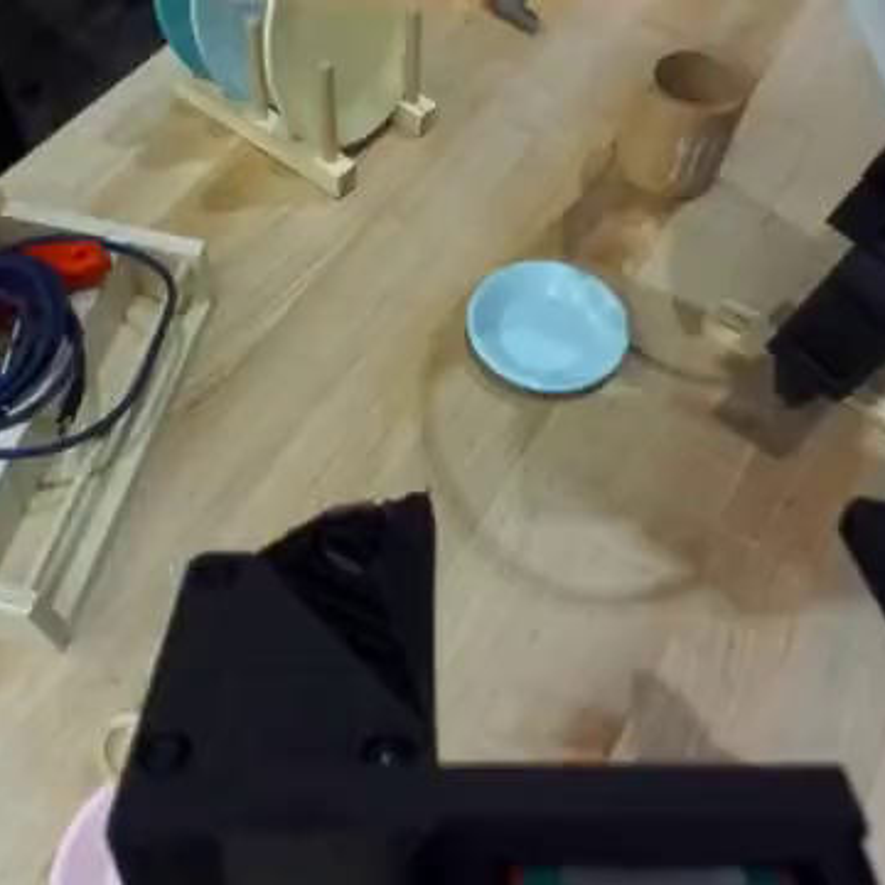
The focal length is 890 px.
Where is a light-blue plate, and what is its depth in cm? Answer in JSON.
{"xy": [551, 330], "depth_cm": 44.1}
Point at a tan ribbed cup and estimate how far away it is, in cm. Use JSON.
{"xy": [684, 116], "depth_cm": 45.3}
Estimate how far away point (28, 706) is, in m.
0.337
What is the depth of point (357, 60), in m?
0.461
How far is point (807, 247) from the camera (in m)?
0.488
